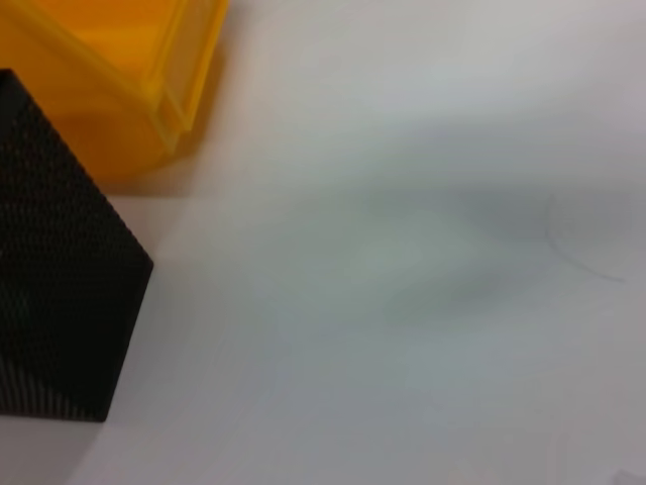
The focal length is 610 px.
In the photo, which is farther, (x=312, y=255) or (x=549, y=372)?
(x=312, y=255)

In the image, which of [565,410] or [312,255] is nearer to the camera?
[565,410]

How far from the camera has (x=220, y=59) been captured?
34.3 centimetres

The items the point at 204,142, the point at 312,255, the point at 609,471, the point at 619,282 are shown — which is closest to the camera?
the point at 609,471

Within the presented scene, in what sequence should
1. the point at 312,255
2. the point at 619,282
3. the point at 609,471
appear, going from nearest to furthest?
the point at 609,471
the point at 619,282
the point at 312,255

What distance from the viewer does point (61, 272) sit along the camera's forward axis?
0.204 m

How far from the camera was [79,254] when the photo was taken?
0.702 feet

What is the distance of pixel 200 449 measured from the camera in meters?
0.221

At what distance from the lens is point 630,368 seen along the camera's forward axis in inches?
8.36

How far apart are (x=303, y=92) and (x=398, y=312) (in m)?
0.136

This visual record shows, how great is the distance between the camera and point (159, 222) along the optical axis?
0.932 feet

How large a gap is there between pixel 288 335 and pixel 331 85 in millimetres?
141

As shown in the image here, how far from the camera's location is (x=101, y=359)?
229 mm

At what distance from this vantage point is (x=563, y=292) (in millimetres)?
231

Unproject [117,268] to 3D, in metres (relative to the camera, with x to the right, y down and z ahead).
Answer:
(-0.077, 0.009, 0.240)

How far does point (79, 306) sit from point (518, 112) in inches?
8.09

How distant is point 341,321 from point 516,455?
7.7cm

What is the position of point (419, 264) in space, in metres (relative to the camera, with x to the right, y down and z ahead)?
(0.042, 0.008, 0.249)

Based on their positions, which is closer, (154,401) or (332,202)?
(154,401)

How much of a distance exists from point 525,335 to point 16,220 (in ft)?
0.571

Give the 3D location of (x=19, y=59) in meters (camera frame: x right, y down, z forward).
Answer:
(-0.110, -0.069, 0.230)

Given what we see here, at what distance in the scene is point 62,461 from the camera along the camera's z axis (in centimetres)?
22.8

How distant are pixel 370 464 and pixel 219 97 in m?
0.203
